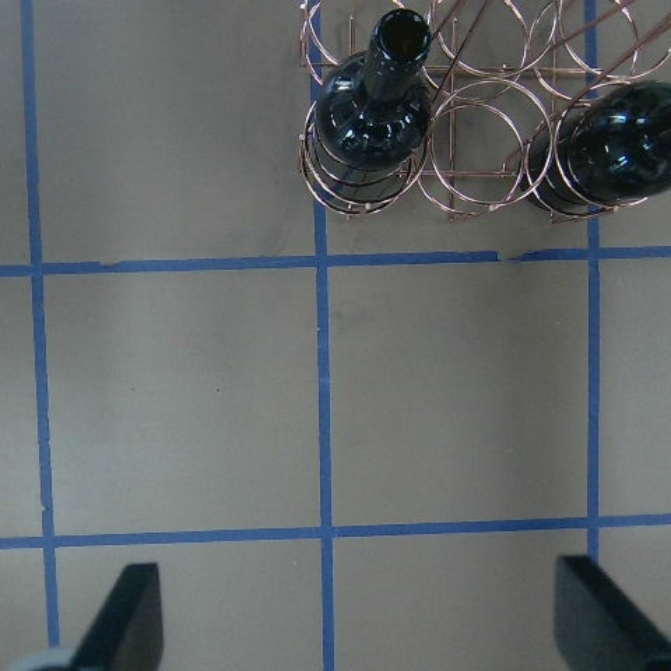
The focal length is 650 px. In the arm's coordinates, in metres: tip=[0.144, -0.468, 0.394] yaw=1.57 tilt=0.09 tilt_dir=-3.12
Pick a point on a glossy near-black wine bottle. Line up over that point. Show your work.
Glossy near-black wine bottle: at (635, 143)
Spot straight below the gripper: (322, 400)
Offset right in the picture ≈ 0.184 m
Offset up in the picture ≈ 0.170 m
Picture right, in the arm's axes = (cos(yaw), sin(yaw)) = (cos(1.57), sin(1.57)) = (0.001, 1.000)
Picture up, in the arm's axes = (-sin(yaw), cos(yaw)) = (-1.000, 0.001)
Move = offset right · picture right + offset up · picture up = 0.184 · (0.001, 1.000) + 0.170 · (-1.000, 0.001) = (-0.170, 0.184) m
Goal = tip + move = (0.144, -0.468) + (-0.170, 0.184) = (-0.026, -0.284) m
Distance to move = √((-0.170)² + 0.184²) = 0.251 m
Already lined up (within 0.02 m)? 0.251 ≥ 0.02, so no
